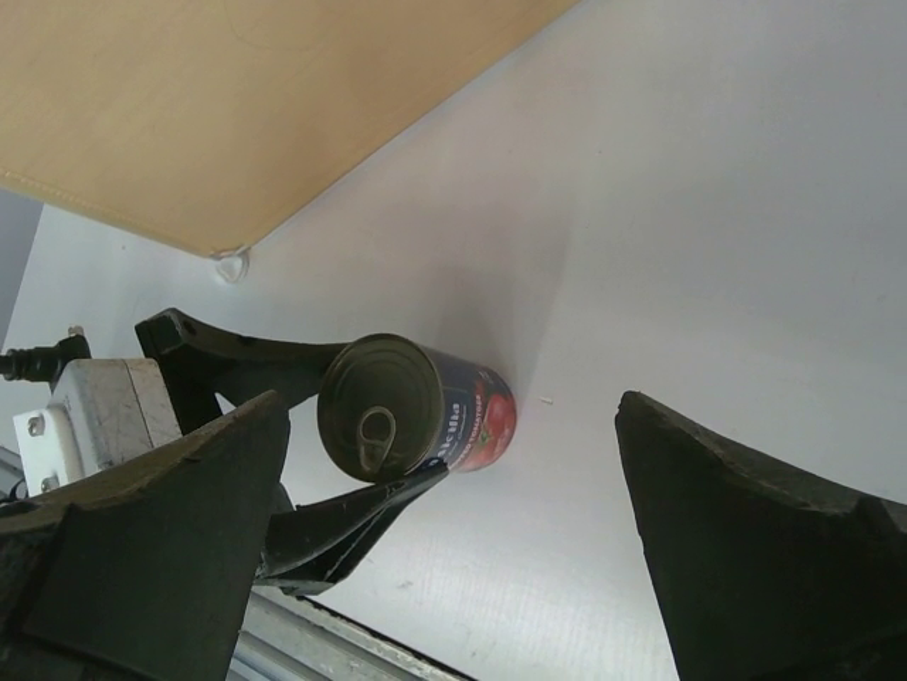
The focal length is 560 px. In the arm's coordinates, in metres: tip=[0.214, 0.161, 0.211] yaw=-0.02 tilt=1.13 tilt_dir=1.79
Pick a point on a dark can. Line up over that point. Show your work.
Dark can: at (404, 407)
Spot straight below the gripper: (602, 423)
Error right in the image ≈ -0.075 m
Error up in the image ≈ 0.005 m
Image right, in the arm's axes = (cos(yaw), sin(yaw)) = (cos(-0.02), sin(-0.02)) = (1.000, -0.020)
Image up, in the arm's axes = (-sin(yaw), cos(yaw)) = (0.020, 1.000)
Move = error right · image right + error up · image up = -0.075 · (1.000, -0.020) + 0.005 · (0.020, 1.000) = (-0.075, 0.007) m
Goal = tip + move = (0.214, 0.161) + (-0.075, 0.007) = (0.139, 0.168) m
Distance to move = √((-0.075)² + 0.007²) = 0.075 m
Lined up before moving (within 0.02 m)? 0.075 ≥ 0.02, so no
